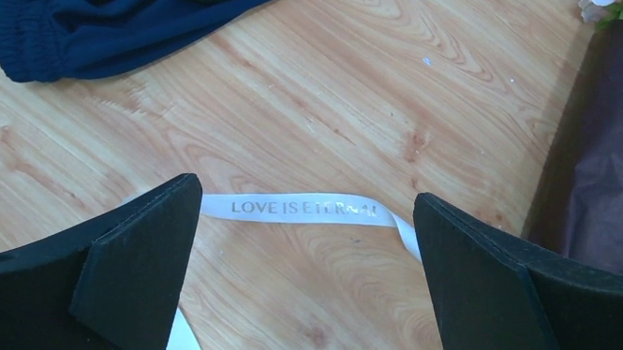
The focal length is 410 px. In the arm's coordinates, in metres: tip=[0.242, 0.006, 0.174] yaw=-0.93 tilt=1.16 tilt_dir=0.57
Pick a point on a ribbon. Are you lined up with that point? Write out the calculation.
Ribbon: at (266, 208)
Spot straight below the gripper: (267, 232)
Gap right in the image ≈ -0.002 m
Gap up in the image ≈ 0.018 m
Image right, in the arm's axes = (cos(yaw), sin(yaw)) = (cos(-0.93), sin(-0.93)) = (0.598, -0.802)
Image up, in the arm's axes = (-sin(yaw), cos(yaw)) = (0.802, 0.598)
Move = gap right × image right + gap up × image up = -0.002 × (0.598, -0.802) + 0.018 × (0.802, 0.598) = (0.013, 0.012) m
New position = tip + move = (0.242, 0.006) + (0.013, 0.012) = (0.255, 0.018) m
Length of the move = √(0.013² + 0.012²) = 0.018 m
Lined up (within 0.02 m)? 0.018 < 0.02, so yes
